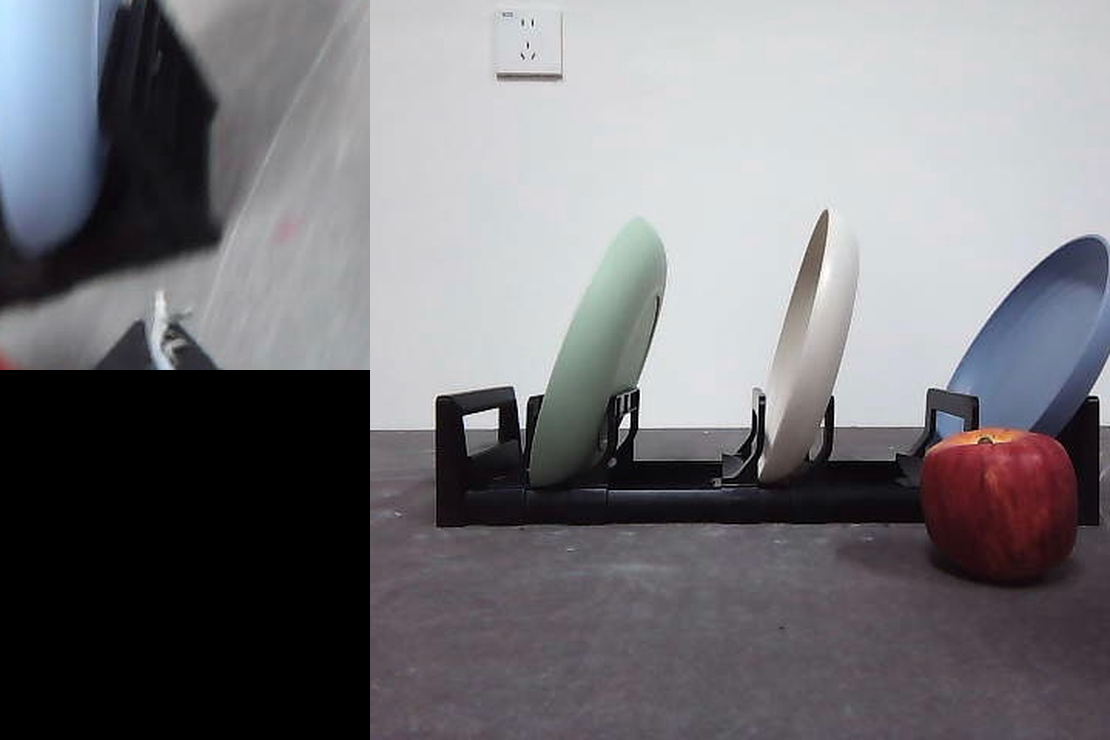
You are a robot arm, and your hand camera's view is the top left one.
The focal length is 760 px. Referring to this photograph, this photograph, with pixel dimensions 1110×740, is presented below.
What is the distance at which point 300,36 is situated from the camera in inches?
16.60

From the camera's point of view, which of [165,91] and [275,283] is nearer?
[275,283]

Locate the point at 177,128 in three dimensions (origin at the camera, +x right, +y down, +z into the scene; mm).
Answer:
(-3, -25, 337)

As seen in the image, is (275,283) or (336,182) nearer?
(275,283)

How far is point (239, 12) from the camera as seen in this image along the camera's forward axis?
0.48m

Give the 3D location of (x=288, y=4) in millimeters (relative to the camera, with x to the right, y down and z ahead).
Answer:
(61, -108, 455)

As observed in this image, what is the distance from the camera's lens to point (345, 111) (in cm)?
35.3

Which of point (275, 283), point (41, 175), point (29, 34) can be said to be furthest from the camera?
point (275, 283)

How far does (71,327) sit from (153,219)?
0.203 feet

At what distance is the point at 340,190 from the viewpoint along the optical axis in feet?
1.03

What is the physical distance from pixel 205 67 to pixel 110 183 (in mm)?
138

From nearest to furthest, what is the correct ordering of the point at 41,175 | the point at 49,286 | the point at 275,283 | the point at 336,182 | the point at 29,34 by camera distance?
the point at 29,34, the point at 41,175, the point at 275,283, the point at 336,182, the point at 49,286

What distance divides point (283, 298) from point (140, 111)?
0.294 feet

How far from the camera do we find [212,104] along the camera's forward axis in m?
0.40

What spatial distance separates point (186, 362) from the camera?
111mm

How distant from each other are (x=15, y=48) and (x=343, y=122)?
0.17 m

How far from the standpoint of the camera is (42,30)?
0.781ft

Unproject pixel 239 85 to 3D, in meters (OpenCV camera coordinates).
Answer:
(0.030, -0.054, 0.414)

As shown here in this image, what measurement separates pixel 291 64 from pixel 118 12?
116 mm

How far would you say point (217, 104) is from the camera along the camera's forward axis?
0.40 metres

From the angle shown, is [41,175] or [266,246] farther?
[266,246]

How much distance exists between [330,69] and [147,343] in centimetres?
28.9

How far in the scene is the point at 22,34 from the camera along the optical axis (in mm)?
234
